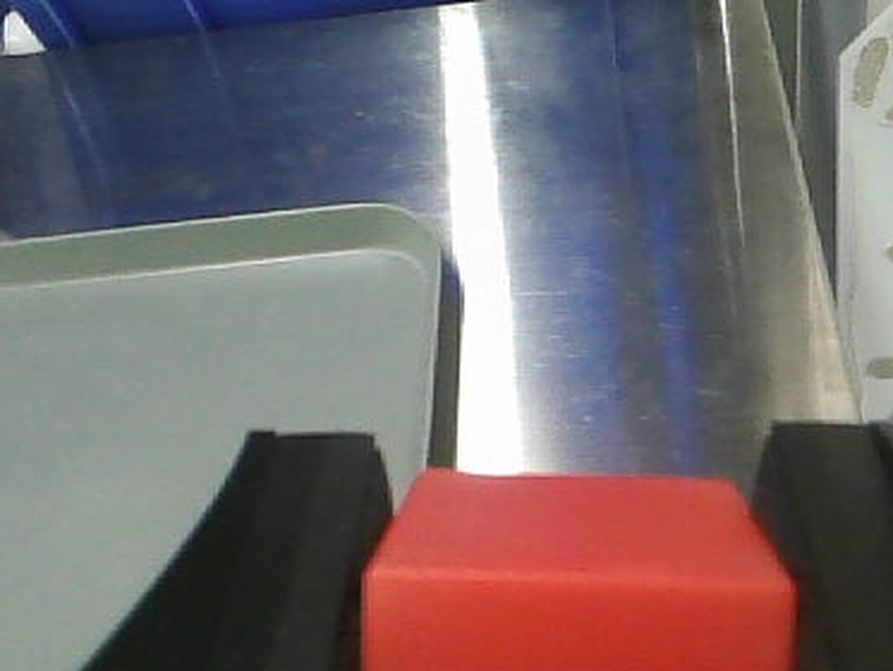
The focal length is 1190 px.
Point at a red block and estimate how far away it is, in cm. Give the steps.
Position in the image: (578, 641)
Endpoints: (365, 636), (791, 636)
Apparent size = 791 - 365 = 426 px
Real size ≈ 3.2 cm
Distance = focal length * real size / apparent size = 1190 * 3.2 / 426 = 8.9 cm
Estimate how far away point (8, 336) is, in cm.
44.6
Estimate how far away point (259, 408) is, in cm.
40.5
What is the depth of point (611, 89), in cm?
50.2
